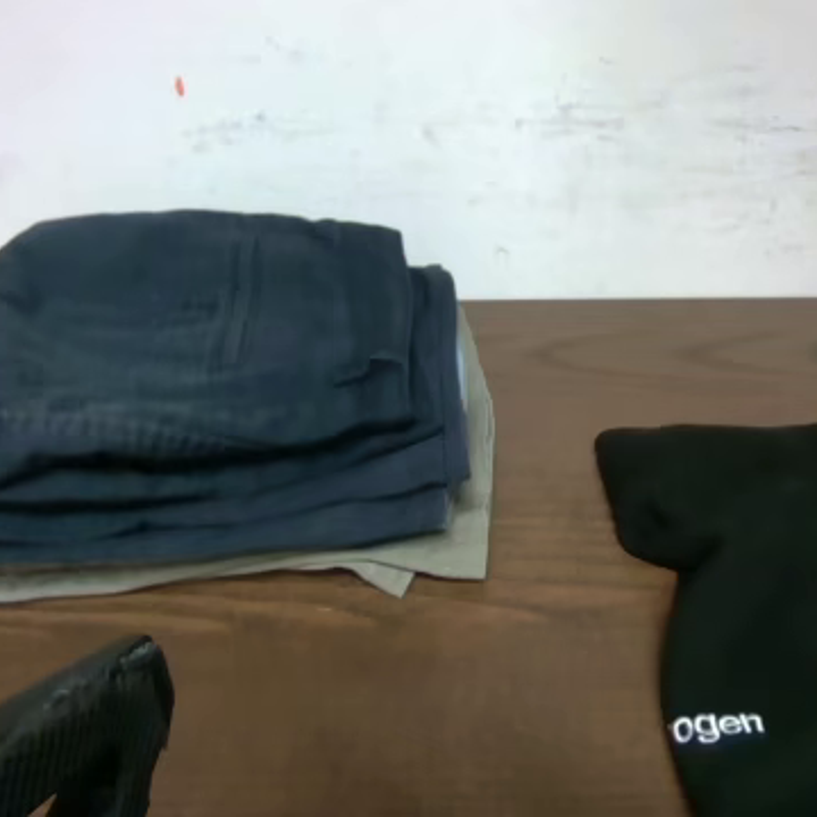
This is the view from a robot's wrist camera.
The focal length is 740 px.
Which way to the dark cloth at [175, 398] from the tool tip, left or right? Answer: Left
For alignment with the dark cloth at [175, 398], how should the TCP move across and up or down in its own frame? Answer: 15.5 centimetres to the left, 6.9 centimetres down
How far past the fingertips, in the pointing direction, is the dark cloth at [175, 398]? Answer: 22.8 centimetres
